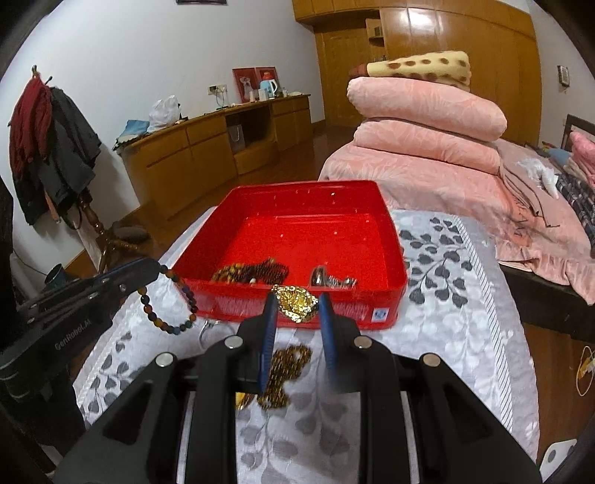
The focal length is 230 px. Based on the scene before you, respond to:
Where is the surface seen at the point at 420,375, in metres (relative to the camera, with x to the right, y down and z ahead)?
(0.042, 0.045, 0.061)

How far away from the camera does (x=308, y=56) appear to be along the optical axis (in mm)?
2754

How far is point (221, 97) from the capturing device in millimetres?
1893

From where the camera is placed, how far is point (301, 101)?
2.308 meters

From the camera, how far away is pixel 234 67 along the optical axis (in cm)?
187.1

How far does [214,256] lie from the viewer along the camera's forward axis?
0.322 metres

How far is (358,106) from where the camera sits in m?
0.780

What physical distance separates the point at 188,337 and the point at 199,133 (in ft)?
5.346

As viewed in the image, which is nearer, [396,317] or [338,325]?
[338,325]

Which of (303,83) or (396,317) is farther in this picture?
(303,83)

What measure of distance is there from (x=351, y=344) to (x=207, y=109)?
2.400m

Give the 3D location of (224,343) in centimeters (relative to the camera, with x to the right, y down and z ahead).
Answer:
(-2.8, 3.8, 7.9)

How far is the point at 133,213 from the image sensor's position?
1533 mm

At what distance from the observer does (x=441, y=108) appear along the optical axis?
584mm

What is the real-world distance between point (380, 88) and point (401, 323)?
2.728 ft

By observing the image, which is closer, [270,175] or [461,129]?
[461,129]

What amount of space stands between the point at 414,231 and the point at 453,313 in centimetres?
16.1

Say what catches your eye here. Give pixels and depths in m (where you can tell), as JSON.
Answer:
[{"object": "grey cloth", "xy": [446, 298], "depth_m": 0.231}, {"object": "spotted blanket", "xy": [420, 69], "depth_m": 0.577}, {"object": "metal ring", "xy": [206, 331]}, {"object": "tin", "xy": [383, 216]}, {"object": "brown bead strand", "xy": [253, 272]}, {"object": "bracelet", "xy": [169, 293]}]
